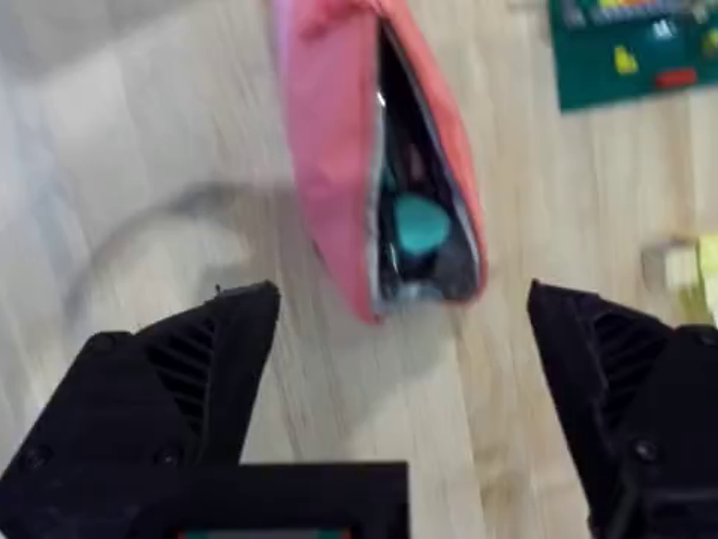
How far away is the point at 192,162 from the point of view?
36.1cm

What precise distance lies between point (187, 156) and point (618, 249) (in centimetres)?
33.4

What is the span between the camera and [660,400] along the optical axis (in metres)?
0.117

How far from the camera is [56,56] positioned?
1.107 ft

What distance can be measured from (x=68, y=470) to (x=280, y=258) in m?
0.277

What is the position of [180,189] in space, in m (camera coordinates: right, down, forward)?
(-0.115, -0.052, 0.363)

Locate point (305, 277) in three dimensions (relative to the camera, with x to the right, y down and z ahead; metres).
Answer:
(-0.037, 0.006, 0.389)

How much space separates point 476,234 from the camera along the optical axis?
0.313 meters

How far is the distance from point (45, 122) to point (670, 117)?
1.462 feet

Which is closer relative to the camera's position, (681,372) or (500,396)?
(681,372)

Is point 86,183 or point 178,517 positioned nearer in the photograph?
point 178,517

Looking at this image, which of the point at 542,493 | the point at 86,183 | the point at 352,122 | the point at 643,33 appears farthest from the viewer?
the point at 542,493

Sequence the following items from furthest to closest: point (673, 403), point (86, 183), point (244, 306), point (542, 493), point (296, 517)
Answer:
point (542, 493) → point (86, 183) → point (244, 306) → point (673, 403) → point (296, 517)

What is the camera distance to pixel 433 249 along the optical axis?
0.367 metres

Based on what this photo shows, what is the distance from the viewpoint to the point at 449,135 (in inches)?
11.88

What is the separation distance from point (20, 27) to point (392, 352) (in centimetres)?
31.1

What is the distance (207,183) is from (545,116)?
24.8cm

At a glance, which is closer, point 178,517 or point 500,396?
point 178,517

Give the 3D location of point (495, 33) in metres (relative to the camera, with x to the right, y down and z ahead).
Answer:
(0.098, -0.169, 0.382)

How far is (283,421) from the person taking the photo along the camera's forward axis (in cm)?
40.5

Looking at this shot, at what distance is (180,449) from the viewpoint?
0.381 ft

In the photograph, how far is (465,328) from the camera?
0.418 meters

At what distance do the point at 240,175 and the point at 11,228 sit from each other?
0.457ft
